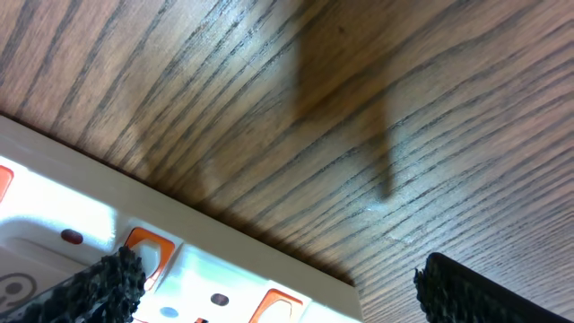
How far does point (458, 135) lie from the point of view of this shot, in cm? 10 centimeters.
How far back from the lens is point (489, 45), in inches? 3 inches.
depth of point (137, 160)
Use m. 0.11 meters.
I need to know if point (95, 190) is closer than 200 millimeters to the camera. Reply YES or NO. YES.
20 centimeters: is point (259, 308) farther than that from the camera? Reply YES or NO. NO.
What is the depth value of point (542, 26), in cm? 8 centimeters.
